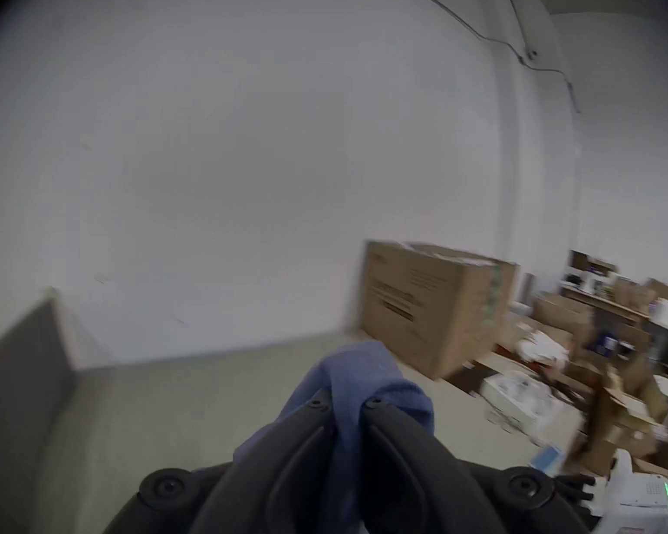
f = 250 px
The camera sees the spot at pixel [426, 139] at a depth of 1.35 m.
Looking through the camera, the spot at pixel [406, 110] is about 1.24 m away.
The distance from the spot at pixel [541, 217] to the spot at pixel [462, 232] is 1.73 m.
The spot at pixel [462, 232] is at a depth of 1.69 m.
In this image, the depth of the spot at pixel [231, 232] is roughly 0.97 m.
